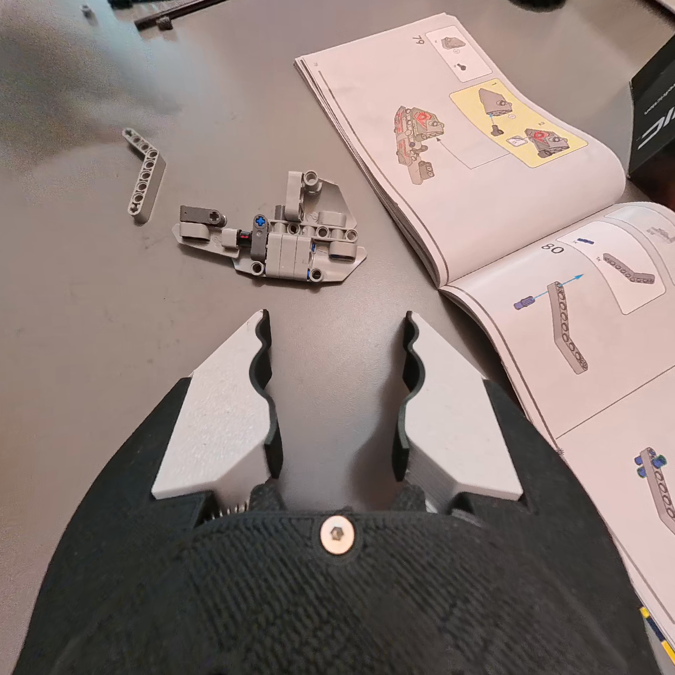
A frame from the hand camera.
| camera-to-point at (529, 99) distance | 19.7 centimeters |
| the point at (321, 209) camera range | 15.9 centimeters |
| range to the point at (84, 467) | 13.3 centimeters |
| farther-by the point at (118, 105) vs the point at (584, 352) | 5.1 centimeters |
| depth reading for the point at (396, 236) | 16.9 centimeters |
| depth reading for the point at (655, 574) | 12.3 centimeters |
